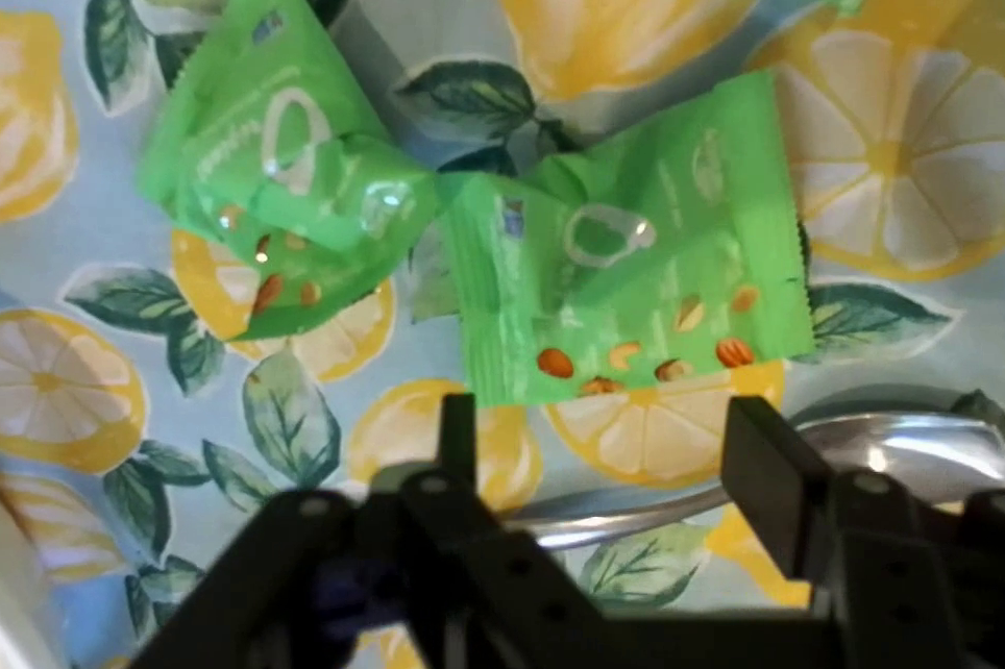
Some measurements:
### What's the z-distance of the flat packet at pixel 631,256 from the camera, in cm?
19.7 cm.

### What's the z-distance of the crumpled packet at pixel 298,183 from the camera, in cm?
19.1 cm.

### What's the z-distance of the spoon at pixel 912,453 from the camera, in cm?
22.2 cm.

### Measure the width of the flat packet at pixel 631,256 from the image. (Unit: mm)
90 mm.

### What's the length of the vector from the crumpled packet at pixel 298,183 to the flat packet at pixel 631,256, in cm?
8.7 cm.

